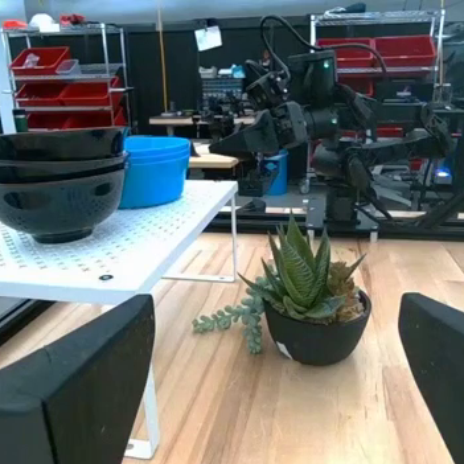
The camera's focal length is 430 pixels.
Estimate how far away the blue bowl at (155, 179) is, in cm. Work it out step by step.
True span: about 4.4 cm
Opposite edges: (151, 163), (158, 203)
Span in pixels = sqrt((158 - 151)^2 + (203 - 163)^2) = 41 px
Depth = focal length * true span / span in pixels = 430 * 4.4 / 41 = 46.1 cm
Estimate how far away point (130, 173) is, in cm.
42.9
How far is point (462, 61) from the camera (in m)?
3.986
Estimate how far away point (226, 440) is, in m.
0.329
